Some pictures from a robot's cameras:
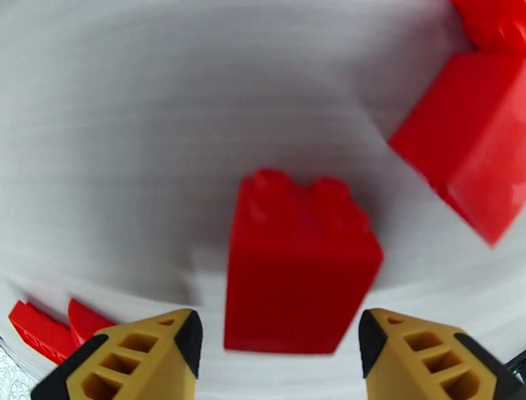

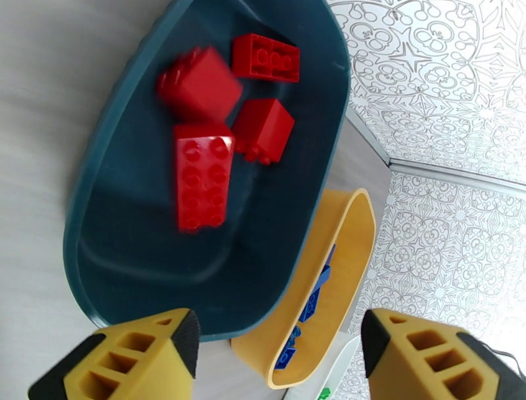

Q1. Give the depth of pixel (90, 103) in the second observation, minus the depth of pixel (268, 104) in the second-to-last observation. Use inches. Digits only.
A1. 2.1

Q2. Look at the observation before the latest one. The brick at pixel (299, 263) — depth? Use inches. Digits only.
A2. 1.9

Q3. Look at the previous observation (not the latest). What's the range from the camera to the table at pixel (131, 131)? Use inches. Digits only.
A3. 2.6

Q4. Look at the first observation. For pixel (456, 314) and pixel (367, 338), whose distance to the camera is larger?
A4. pixel (456, 314)

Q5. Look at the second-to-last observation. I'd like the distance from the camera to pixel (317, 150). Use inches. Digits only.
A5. 2.8

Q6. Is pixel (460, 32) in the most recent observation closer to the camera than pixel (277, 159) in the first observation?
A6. no

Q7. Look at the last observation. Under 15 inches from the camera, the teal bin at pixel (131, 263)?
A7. yes

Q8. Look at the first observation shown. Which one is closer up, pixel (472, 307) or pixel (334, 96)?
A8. pixel (334, 96)

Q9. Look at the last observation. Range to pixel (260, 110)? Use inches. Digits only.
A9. 7.9

